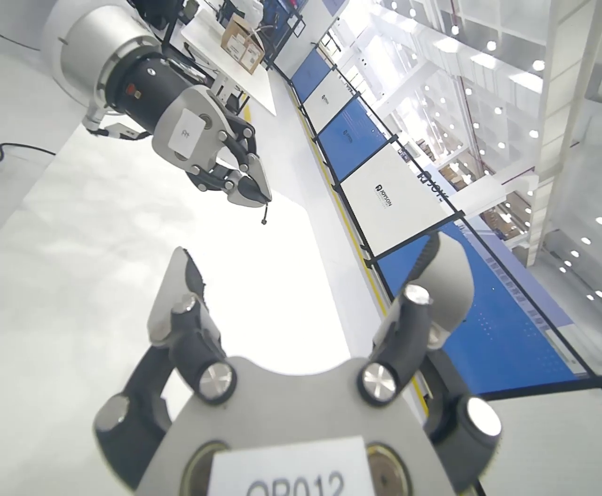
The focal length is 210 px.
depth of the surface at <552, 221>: 414.2 cm
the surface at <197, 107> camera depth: 18.2 cm
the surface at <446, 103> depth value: 449.1 cm
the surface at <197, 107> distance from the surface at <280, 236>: 35.1 cm
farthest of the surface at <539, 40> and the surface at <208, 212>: the surface at <539, 40>
